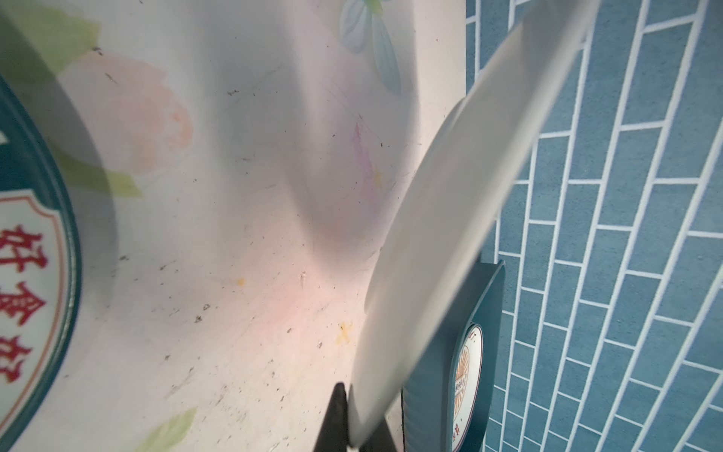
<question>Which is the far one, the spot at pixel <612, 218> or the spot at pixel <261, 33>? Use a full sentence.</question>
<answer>Of the spot at pixel <612, 218> and the spot at pixel <261, 33>, the more distant from the viewpoint is the spot at pixel <612, 218>.</answer>
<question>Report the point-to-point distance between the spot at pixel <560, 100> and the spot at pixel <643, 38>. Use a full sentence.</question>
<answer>From the spot at pixel <560, 100> to the spot at pixel <643, 38> it is 7.6 centimeters.</answer>
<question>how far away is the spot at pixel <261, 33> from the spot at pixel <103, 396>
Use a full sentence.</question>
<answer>Between the spot at pixel <103, 396> and the spot at pixel <261, 33>, the distance is 17.7 centimeters.</answer>
